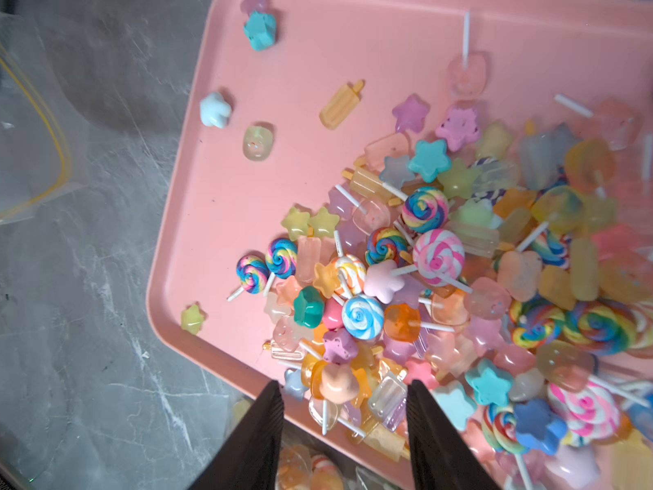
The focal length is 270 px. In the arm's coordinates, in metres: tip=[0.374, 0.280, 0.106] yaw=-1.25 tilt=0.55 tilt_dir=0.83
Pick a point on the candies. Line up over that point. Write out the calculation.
Candies: pixel (427, 275)
Where the gripper would land: (380, 332)
Error right in the picture ~ 0.027 m
Error up in the picture ~ 0.033 m
Picture right, in the arm's axes = (cos(yaw), sin(yaw)) = (cos(-1.25), sin(-1.25)) = (0.315, -0.949)
Picture up, in the arm's axes = (-sin(yaw), cos(yaw)) = (0.949, 0.315)
Move = error right * picture right + error up * picture up = 0.027 * (0.315, -0.949) + 0.033 * (0.949, 0.315) = (0.040, -0.015) m
New position = tip + move = (0.374, 0.280) + (0.040, -0.015) = (0.414, 0.265) m
Distance to move = sqrt(0.040**2 + (-0.015)**2) = 0.043 m
Lined up before the move (within 0.02 m)? 0.043 >= 0.02, so no
